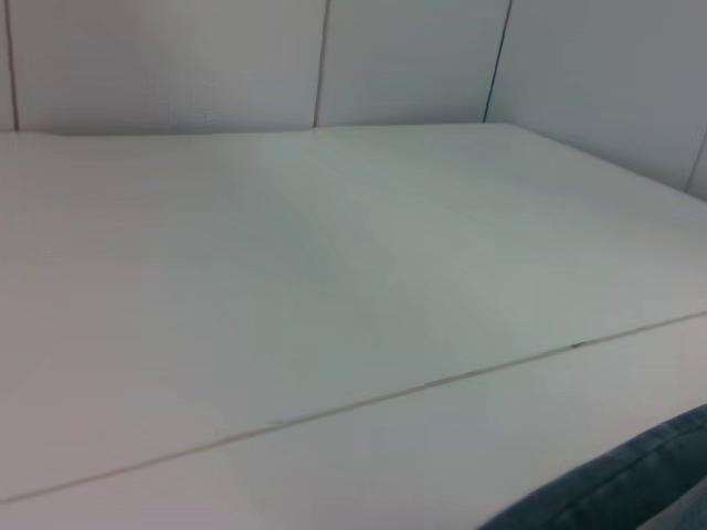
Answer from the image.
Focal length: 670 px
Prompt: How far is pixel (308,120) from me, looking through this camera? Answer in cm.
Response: 100.9

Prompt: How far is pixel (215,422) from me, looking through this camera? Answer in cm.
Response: 39.6

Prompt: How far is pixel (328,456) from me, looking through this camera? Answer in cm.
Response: 38.1

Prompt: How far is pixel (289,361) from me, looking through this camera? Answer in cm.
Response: 46.0

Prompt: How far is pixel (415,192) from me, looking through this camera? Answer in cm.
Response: 81.0

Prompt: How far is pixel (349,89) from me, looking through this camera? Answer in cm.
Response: 102.7

